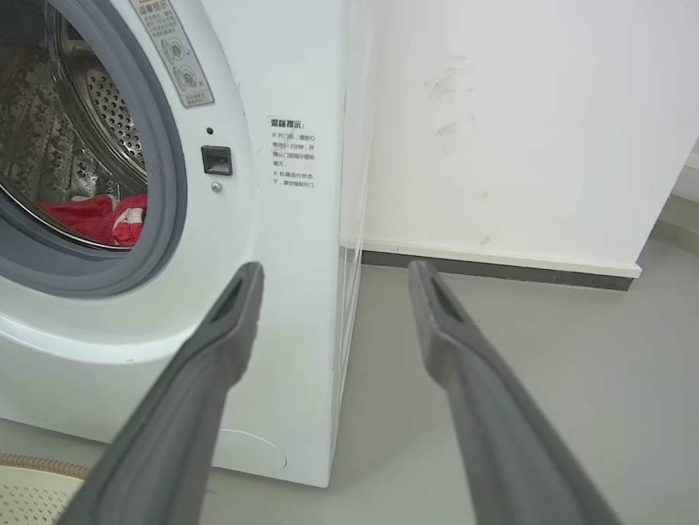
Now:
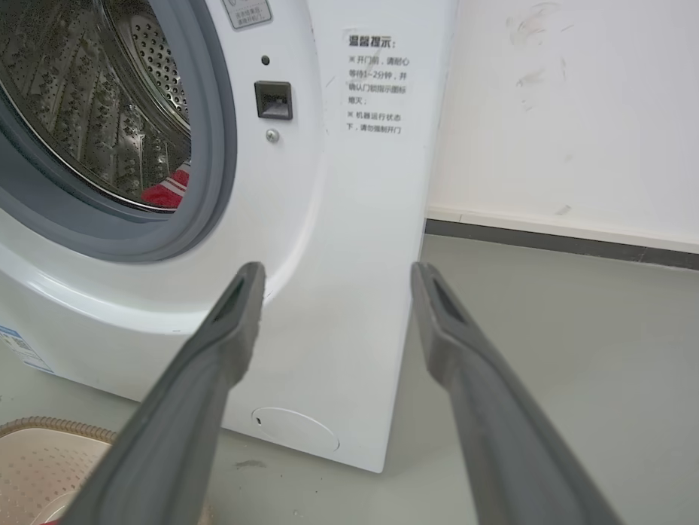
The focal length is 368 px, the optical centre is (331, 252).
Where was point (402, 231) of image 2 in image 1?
[322, 265]
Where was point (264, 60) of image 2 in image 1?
[209, 131]
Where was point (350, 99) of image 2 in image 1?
[274, 163]
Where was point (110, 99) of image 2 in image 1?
[64, 143]
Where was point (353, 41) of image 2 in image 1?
[274, 122]
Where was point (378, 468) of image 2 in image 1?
[324, 483]
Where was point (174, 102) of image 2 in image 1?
[127, 147]
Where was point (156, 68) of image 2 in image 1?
[109, 115]
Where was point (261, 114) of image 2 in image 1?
[207, 171]
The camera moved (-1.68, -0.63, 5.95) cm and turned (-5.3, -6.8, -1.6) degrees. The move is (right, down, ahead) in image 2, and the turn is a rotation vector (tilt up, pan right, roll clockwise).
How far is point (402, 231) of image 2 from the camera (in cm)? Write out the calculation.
In image 1: (322, 265)
Lens distortion: small
Corrected for the turn = (322, 265) rotated by (5.3, 6.8, 1.6) degrees = (366, 231)
Disparity in x = 366 − 402 = -36 px
Pixels from centre = 366 − 331 = 35 px
Depth = (focal length × move right − pixels from centre × move ahead) ÷ disparity = (368 × (-1.68) − 35 × 5.95) ÷ (-36) = (-618.24 − 208.25) ÷ (-36) = -826.49 ÷ (-36) = 23.0 cm
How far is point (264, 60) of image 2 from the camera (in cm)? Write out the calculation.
In image 1: (209, 131)
Lens distortion: small
Corrected for the turn = (209, 131) rotated by (5.3, 6.8, 1.6) degrees = (256, 94)
Disparity in y = 94 − 60 = 34 px
Pixels from centre = 94 − 252 = -158 px
Depth = (focal length × move down − pixels from centre × move ahead) ÷ disparity = (368 × (-0.63) − (-158) × 5.95) ÷ 34 = (-231.84 − (-940.1)) ÷ 34 = 708.26 ÷ 34 = 20.8 cm
